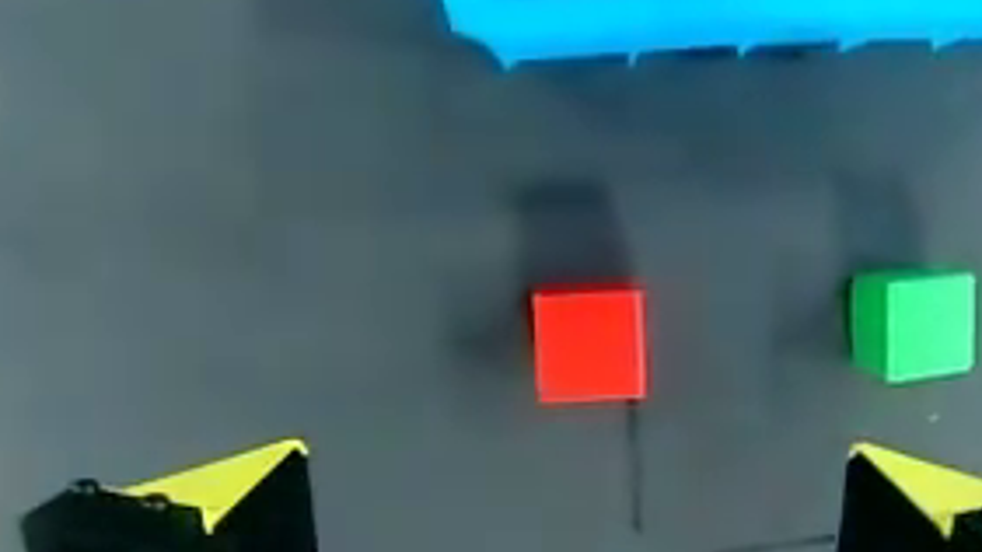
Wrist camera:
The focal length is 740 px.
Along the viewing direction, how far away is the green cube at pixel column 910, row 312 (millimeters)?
I'd estimate 192 mm.

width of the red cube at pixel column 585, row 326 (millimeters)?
Maybe 29 mm.

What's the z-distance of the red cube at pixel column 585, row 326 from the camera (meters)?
It's 0.193 m away.

